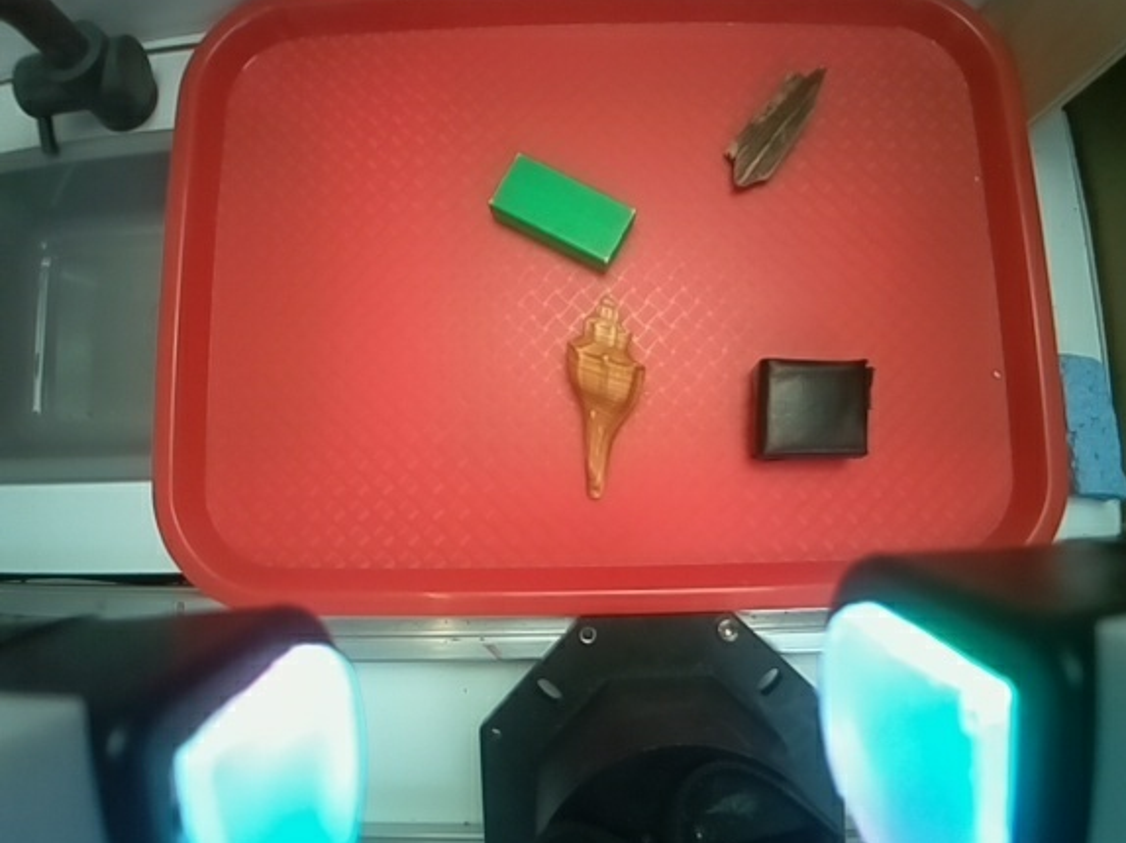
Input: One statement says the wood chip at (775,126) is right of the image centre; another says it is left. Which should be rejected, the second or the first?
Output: The second.
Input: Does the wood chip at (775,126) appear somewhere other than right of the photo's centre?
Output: No.
